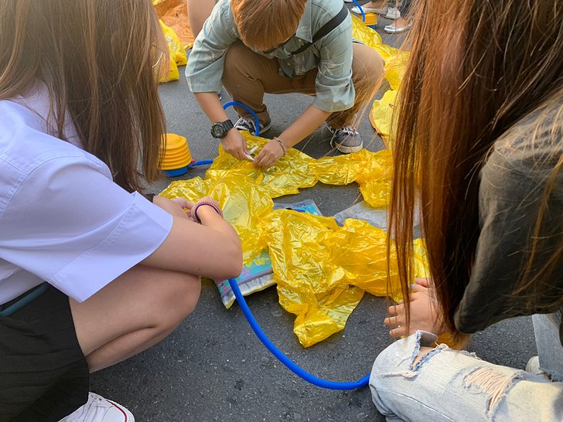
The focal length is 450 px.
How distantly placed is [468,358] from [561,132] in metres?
0.59

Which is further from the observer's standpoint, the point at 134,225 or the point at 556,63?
the point at 134,225

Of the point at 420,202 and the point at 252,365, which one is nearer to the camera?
the point at 420,202

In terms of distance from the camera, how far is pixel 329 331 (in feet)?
3.66

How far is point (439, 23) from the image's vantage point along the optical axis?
0.52 meters

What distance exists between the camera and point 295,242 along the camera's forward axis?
1.27m

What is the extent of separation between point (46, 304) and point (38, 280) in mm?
44

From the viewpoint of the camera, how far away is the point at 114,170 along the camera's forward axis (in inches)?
35.3

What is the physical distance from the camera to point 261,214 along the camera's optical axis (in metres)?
1.38

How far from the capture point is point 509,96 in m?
0.50

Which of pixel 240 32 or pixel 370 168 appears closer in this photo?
pixel 240 32

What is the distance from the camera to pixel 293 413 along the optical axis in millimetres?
987

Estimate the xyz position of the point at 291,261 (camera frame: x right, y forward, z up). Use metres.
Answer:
(0.03, 1.22, -0.14)

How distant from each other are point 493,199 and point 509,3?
20 cm

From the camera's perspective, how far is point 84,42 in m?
0.75

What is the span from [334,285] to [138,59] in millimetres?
719

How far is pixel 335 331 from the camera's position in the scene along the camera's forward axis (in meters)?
1.12

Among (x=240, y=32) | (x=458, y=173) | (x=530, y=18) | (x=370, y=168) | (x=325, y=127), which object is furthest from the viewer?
(x=325, y=127)

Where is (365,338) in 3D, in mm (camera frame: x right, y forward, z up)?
(210, 1136, -318)

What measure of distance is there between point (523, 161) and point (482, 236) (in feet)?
0.35

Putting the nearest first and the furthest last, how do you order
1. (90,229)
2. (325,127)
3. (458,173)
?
1. (458,173)
2. (90,229)
3. (325,127)

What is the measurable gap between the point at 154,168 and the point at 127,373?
48 centimetres

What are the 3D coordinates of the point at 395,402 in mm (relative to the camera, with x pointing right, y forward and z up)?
(226, 900, -379)
